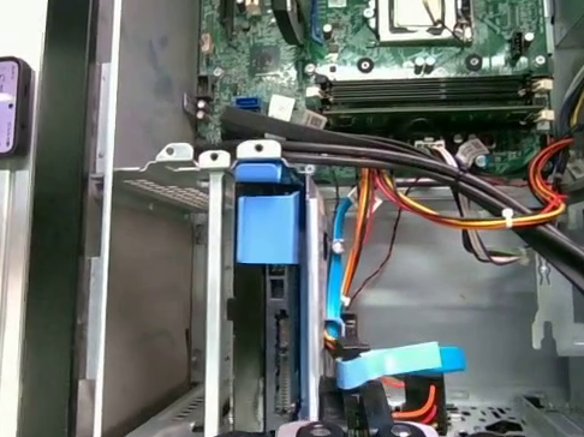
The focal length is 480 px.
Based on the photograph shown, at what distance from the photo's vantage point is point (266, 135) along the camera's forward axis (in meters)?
0.265

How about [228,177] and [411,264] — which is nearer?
[228,177]

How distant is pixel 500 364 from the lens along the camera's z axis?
1.015 feet

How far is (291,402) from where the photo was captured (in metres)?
0.184

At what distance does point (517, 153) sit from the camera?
30.7cm

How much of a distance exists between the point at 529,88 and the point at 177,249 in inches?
9.93

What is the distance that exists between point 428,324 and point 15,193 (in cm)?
32.4

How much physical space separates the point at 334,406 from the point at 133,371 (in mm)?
131

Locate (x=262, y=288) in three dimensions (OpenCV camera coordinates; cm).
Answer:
(-1.1, 2.7, 18.5)

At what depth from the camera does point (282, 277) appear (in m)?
0.184

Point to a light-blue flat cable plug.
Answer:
(401, 361)

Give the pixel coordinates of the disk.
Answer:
(266, 227)

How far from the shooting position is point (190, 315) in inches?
13.17

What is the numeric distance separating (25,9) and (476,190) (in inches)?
14.88

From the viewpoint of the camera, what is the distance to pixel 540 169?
275 millimetres

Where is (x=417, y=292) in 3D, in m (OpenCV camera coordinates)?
(0.086, 0.051, 0.322)

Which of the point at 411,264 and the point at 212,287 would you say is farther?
the point at 411,264

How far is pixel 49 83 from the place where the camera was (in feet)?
0.608

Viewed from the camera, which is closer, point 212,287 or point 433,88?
point 212,287
